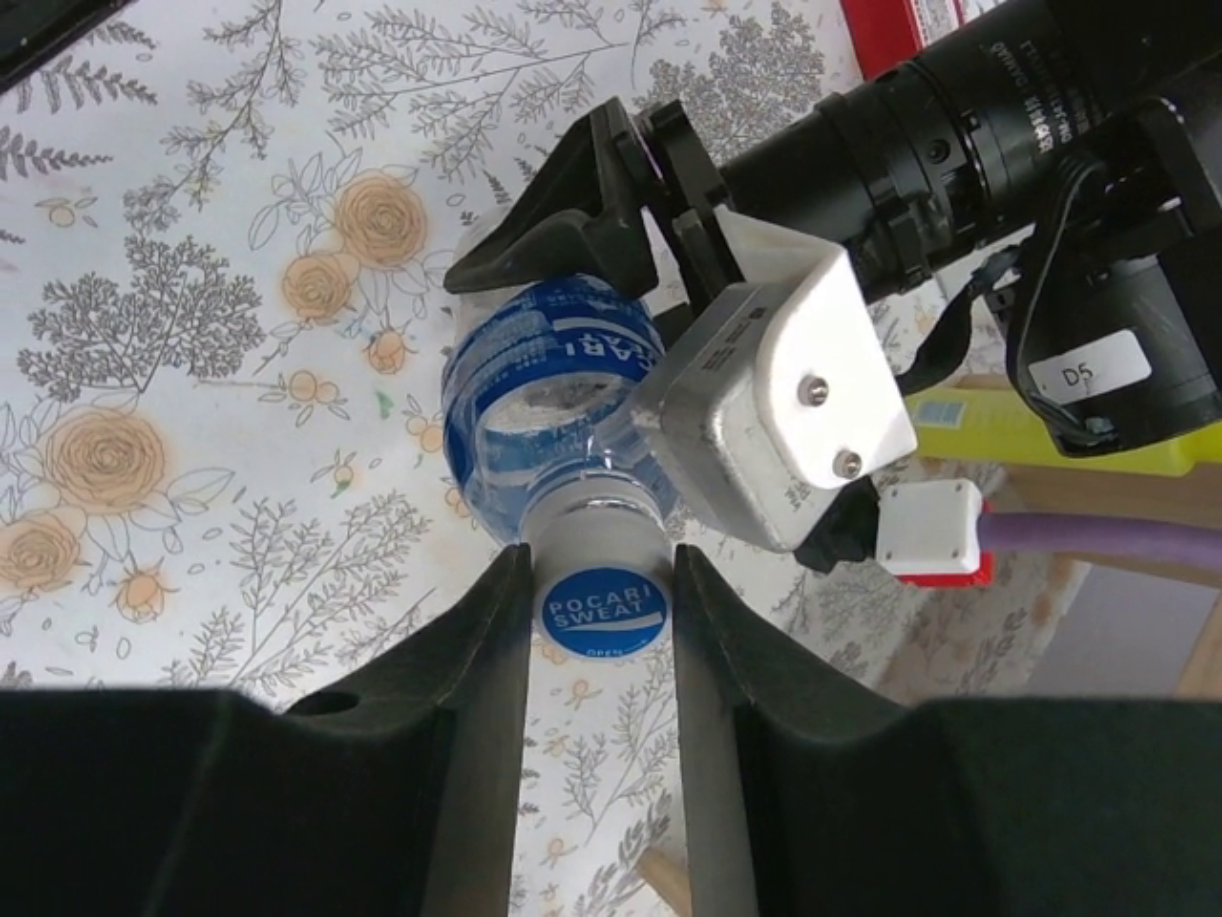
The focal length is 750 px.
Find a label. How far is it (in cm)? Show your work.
Pixel: (1100, 367)
Endpoints: (1082, 347), (1100, 393)
Size in pixels = √((1100 - 1082)² + (393 - 347)²) = 49 px
True size ≈ 1.3 cm
Distance from the camera = focal length × true size / size in pixels = 750 × 1.3 / 49 = 19.9 cm
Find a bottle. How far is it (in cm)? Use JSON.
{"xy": [554, 469], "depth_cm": 16.6}
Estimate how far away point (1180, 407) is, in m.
0.181
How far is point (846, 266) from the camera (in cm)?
13.8
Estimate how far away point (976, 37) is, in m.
0.187
